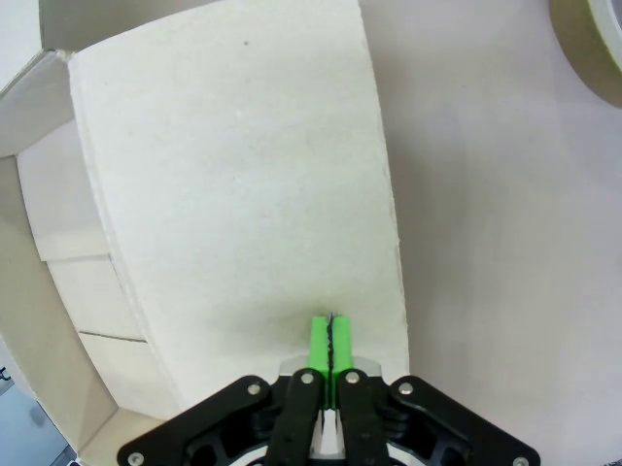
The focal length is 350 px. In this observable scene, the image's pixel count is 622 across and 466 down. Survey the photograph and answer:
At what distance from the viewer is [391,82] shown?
179 millimetres

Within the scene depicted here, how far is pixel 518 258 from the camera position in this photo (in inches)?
7.71

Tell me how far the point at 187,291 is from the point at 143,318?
33 millimetres

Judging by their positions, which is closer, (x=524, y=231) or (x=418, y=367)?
(x=524, y=231)

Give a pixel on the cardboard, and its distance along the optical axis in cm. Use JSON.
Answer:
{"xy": [244, 175], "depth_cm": 11.5}

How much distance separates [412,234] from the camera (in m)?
0.209

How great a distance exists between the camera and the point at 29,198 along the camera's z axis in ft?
0.923

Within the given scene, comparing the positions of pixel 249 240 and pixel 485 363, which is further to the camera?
pixel 485 363

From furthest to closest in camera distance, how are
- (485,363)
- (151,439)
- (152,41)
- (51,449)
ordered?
(51,449), (485,363), (152,41), (151,439)

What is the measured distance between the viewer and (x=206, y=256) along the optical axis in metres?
0.128

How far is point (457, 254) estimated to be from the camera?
206mm

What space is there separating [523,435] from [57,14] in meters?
0.451

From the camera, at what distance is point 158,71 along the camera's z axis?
103mm

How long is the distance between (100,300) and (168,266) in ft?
0.780

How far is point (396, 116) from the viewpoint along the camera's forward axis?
0.186 metres

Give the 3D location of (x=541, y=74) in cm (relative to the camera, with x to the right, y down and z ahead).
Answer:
(13.4, -9.8, 15.3)

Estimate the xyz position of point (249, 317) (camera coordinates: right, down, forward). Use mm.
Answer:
(-25, 31, 136)

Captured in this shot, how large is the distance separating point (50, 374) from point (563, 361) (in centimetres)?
50.0
